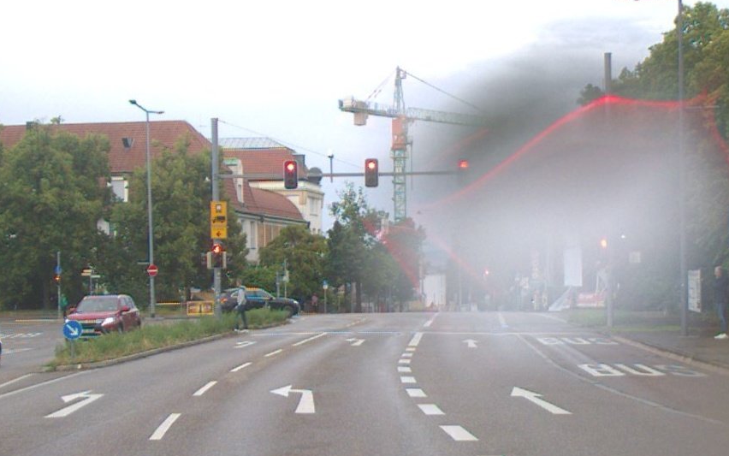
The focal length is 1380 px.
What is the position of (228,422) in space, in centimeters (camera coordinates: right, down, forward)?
(-158, 215, 1600)

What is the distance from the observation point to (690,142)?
159ft

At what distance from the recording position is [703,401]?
18.9 m

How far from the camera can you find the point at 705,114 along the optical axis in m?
47.9

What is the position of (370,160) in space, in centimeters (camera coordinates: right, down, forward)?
(25, -245, 5283)

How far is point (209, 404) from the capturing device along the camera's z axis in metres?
18.2

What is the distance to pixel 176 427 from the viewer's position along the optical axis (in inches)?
606

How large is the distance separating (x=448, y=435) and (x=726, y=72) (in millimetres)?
35638

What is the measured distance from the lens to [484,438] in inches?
558

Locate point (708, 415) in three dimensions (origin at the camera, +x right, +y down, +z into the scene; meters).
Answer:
(4.32, 2.23, 17.12)

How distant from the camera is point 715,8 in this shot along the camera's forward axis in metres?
56.0

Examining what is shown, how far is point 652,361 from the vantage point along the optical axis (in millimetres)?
30056

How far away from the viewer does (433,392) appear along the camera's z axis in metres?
20.6

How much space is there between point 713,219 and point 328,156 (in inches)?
646

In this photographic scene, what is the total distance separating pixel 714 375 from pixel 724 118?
2401 centimetres
